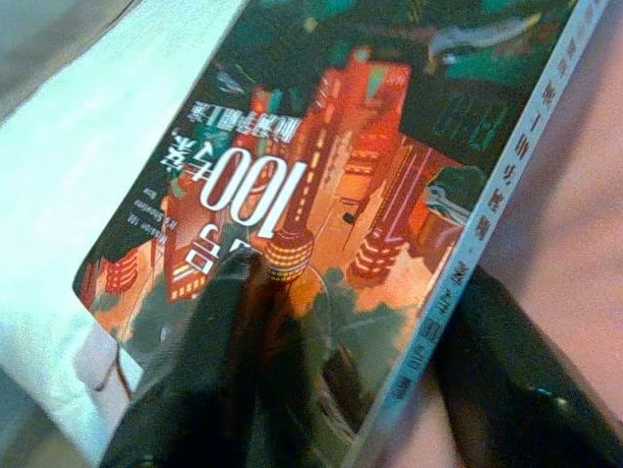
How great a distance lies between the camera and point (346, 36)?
0.406 ft

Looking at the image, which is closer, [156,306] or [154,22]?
[156,306]

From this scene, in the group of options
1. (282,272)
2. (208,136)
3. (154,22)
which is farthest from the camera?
(154,22)

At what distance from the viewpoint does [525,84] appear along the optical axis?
3.08 inches

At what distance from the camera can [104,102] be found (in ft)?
1.697

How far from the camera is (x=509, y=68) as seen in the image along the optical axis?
8.2cm

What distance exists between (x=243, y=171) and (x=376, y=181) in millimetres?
51

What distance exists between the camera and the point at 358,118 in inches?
4.26

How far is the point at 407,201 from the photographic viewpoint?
87mm

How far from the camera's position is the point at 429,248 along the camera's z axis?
7.8cm

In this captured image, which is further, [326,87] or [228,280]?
[326,87]

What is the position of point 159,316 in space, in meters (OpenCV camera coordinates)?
(-0.046, 0.025, 0.122)

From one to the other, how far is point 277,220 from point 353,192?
0.082 feet

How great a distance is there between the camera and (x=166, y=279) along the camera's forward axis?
127mm

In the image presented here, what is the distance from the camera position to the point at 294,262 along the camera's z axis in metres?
0.103

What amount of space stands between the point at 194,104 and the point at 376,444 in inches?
5.47

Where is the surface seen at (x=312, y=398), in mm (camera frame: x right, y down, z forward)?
(0, 34, 82)

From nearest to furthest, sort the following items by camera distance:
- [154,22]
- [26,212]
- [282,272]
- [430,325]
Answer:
[430,325], [282,272], [26,212], [154,22]

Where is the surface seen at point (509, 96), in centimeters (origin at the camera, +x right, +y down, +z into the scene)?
(4.0, -2.7, 7.9)

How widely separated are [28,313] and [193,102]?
255mm

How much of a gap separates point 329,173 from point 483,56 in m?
0.046

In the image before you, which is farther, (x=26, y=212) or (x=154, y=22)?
(x=154, y=22)

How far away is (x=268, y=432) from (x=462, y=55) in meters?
0.094
